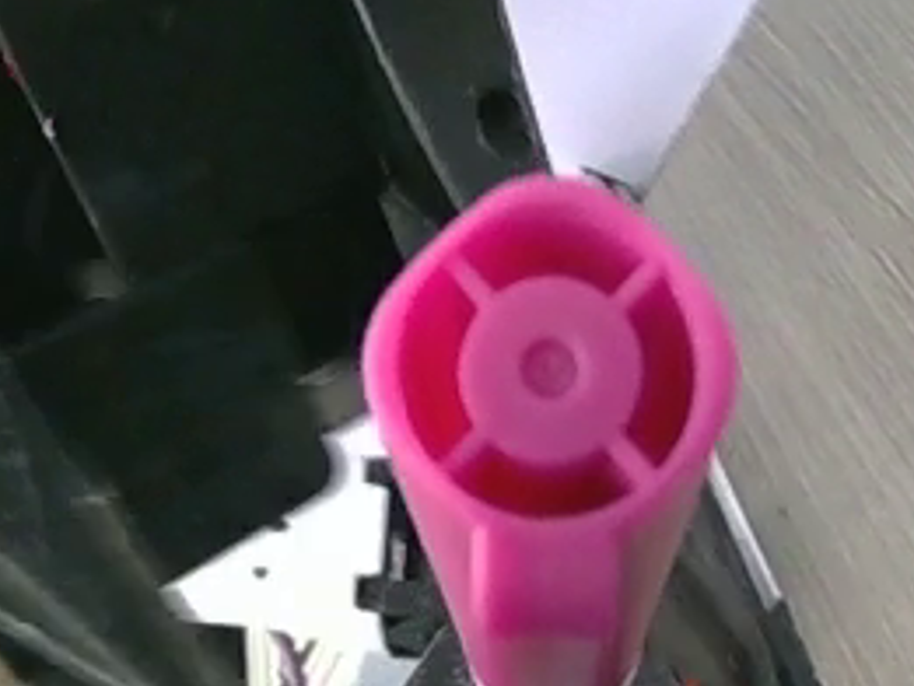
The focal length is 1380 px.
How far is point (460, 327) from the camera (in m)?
0.070
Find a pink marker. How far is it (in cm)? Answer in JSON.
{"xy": [548, 355], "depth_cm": 6.8}
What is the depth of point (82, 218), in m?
0.177
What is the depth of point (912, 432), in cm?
49.0
